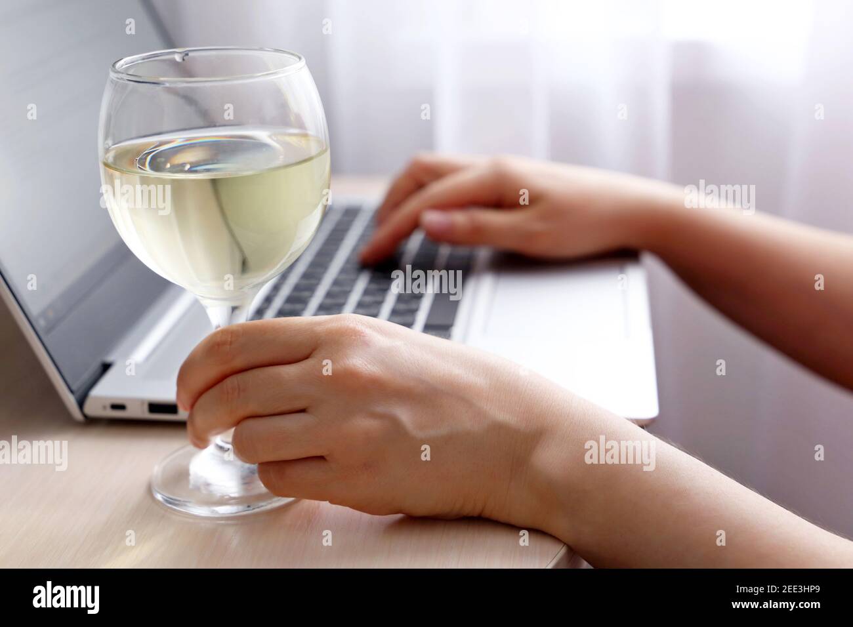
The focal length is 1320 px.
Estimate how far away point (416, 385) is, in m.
0.517
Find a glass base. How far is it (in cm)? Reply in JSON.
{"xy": [210, 483], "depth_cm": 53.4}
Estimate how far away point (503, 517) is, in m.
0.502
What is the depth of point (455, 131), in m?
0.957
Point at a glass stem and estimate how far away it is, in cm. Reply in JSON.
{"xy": [219, 321], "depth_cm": 54.0}
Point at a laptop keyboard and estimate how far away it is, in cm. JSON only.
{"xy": [363, 284], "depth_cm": 71.0}
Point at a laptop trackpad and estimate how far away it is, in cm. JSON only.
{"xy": [559, 300], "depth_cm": 67.4}
